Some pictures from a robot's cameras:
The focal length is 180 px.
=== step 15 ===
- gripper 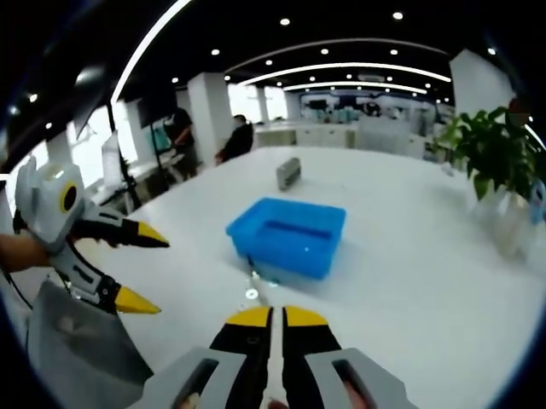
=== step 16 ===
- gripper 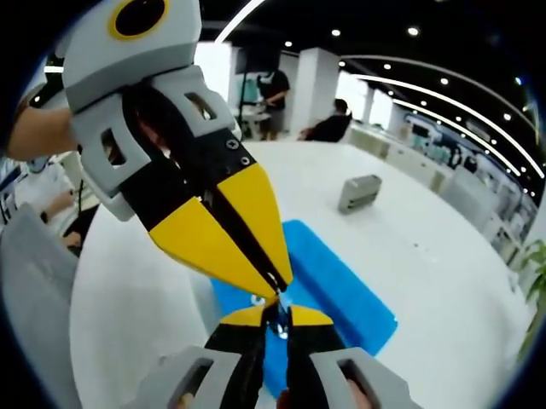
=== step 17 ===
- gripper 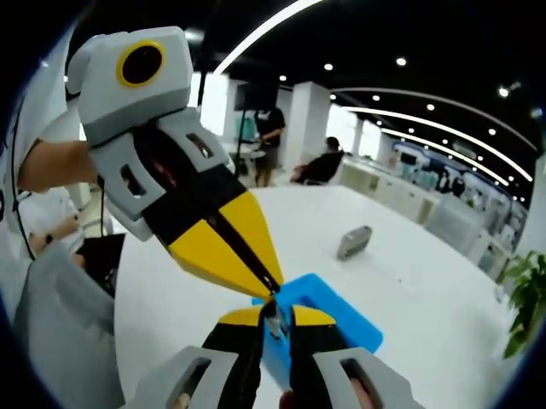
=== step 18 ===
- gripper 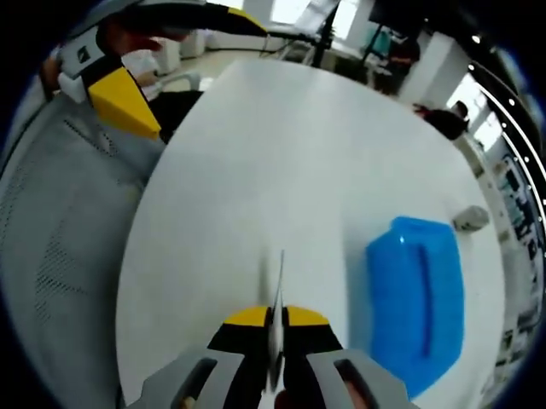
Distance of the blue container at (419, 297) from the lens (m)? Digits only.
0.147
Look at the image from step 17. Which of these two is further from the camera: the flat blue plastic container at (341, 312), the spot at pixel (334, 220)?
spot at pixel (334, 220)
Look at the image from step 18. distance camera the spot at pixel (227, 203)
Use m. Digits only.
0.163
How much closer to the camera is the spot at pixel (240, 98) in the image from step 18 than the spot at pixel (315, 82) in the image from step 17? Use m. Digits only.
2.713
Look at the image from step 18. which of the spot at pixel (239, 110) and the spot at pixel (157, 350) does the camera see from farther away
spot at pixel (239, 110)
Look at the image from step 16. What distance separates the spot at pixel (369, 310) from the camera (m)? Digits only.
0.139
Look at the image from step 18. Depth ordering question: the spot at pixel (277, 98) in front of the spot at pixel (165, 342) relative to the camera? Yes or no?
no
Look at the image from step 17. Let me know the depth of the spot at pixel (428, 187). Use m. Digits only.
3.423
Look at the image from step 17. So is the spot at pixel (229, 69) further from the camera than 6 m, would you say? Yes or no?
no
